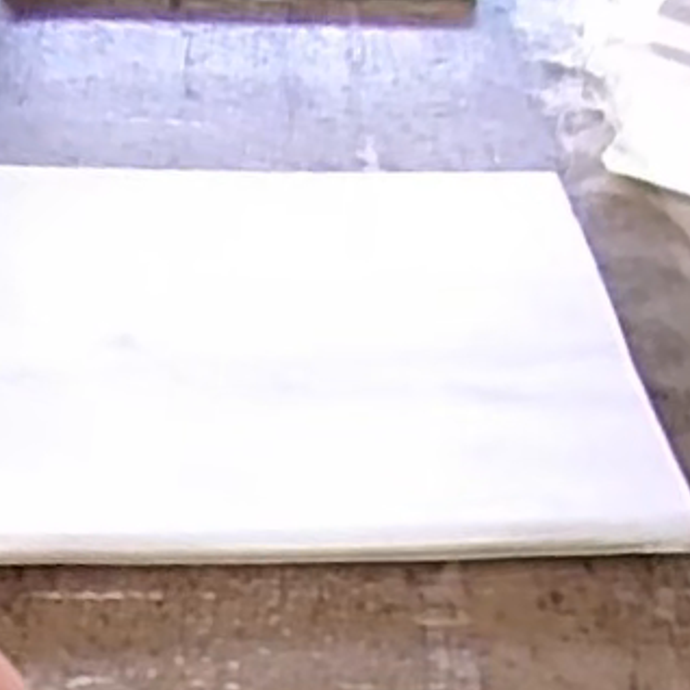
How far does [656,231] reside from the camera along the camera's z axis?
55.0 cm

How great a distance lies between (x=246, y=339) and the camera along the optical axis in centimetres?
46.9

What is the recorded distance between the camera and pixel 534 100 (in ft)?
2.026

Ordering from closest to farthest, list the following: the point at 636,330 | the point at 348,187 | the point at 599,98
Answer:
the point at 636,330 → the point at 348,187 → the point at 599,98

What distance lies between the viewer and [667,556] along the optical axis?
1.333 feet

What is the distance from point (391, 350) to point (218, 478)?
0.092m

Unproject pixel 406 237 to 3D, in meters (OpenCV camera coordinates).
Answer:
(0.025, -0.044, 0.527)

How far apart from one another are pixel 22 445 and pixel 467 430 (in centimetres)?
14.9

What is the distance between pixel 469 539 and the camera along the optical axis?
15.84 inches

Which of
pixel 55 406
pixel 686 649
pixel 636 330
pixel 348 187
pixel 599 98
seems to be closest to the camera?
pixel 686 649

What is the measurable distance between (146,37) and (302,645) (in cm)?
36.3

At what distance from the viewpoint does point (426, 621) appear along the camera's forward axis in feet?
1.275

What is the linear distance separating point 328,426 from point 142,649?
103mm

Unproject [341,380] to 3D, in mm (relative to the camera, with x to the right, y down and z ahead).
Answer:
(-1, 13, 459)

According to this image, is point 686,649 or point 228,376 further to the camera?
point 228,376

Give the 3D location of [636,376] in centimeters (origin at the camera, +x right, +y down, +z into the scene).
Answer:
(10.4, 1.1, 46.5)

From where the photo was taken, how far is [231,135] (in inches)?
23.00

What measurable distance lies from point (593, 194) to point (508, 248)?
69 mm

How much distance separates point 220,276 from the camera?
49.5 cm

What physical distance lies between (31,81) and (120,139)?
69 millimetres

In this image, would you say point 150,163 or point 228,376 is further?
point 150,163

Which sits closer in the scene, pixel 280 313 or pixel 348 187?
pixel 280 313

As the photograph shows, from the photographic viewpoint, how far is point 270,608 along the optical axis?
38.7 centimetres
